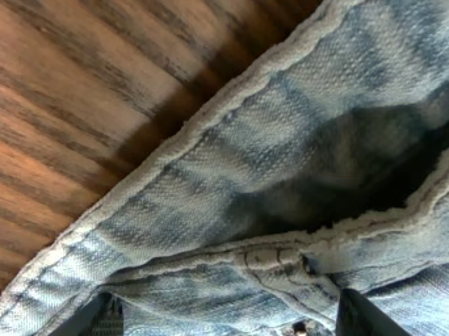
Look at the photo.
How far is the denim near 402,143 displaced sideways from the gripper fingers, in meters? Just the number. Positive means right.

0.032

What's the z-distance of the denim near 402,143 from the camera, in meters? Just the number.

0.078

